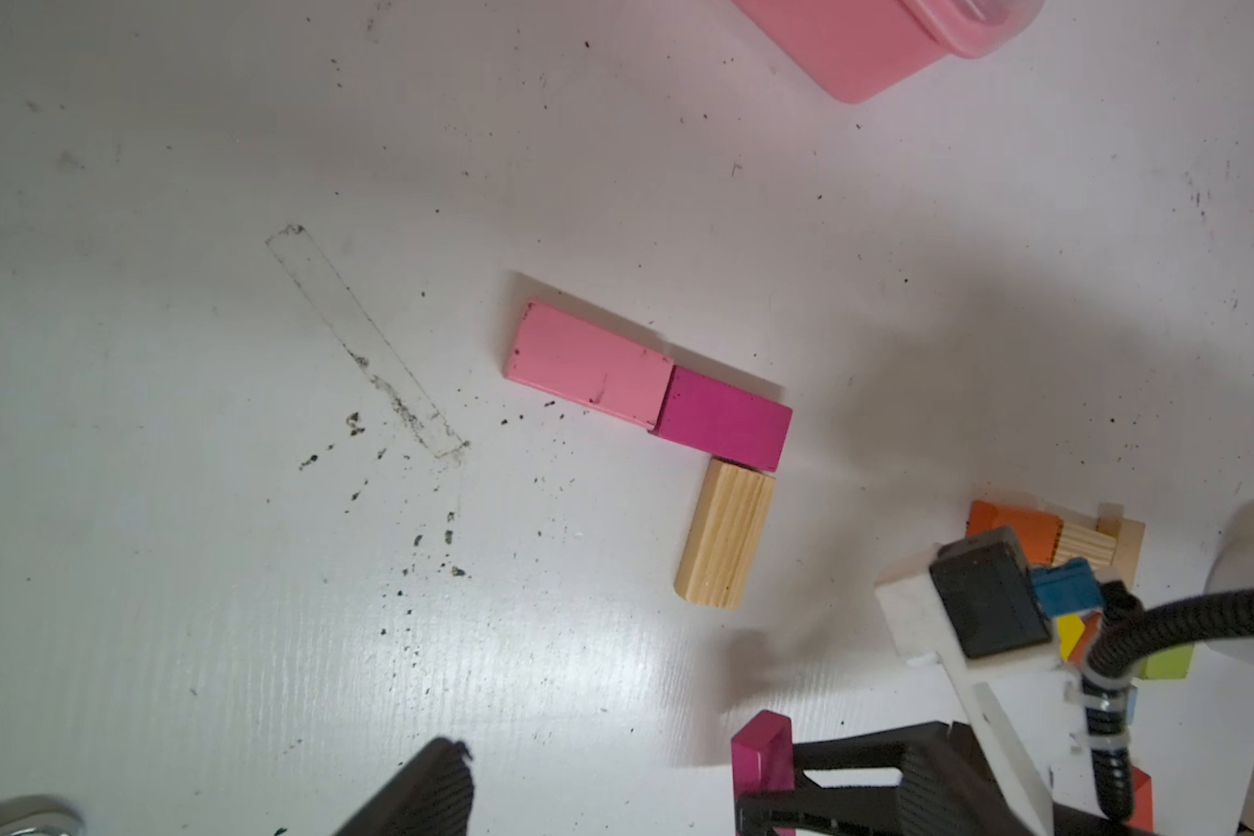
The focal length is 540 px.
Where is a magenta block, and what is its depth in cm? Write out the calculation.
Position in the image: (725, 418)
Endpoints: (712, 455), (736, 388)
Apparent size = sqrt((736 - 712)^2 + (455 - 388)^2) = 71 px
True size: about 2.9 cm
Depth = focal length * true size / apparent size = 540 * 2.9 / 71 = 22.1 cm
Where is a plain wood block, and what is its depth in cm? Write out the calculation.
Position in the image: (725, 532)
Endpoints: (704, 605), (745, 467)
Apparent size = sqrt((745 - 704)^2 + (605 - 467)^2) = 144 px
True size: about 6.0 cm
Depth = focal length * true size / apparent size = 540 * 6.0 / 144 = 22.5 cm
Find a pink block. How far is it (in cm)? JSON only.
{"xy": [590, 377], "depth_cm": 20.5}
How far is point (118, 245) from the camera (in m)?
0.160
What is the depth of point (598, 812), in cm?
25.0
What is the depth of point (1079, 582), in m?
0.176
